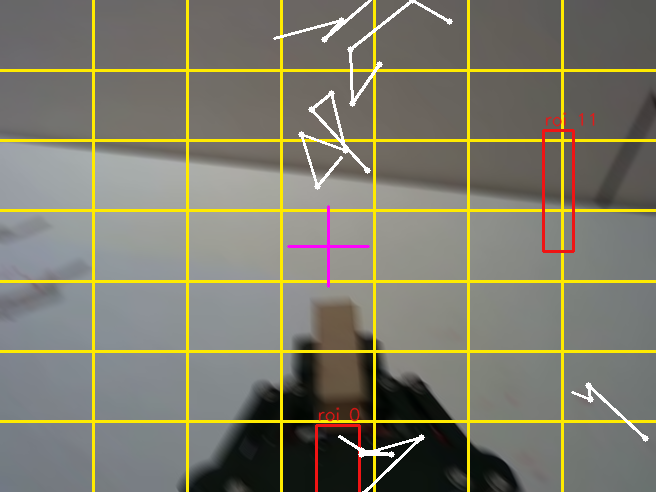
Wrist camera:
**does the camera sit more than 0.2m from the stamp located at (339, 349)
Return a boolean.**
false

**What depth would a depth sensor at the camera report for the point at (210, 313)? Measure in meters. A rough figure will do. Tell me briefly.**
0.28m from the camera.

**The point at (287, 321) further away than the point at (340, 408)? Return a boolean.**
true

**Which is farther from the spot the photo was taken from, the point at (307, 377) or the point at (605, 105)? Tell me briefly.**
Probably the point at (605, 105).

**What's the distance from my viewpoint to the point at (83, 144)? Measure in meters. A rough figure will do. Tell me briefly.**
Around 0.47m.

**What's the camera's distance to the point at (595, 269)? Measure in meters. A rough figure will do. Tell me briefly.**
Roughly 0.32m.

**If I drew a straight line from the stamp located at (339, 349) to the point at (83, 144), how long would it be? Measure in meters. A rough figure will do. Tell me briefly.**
approx 0.46m

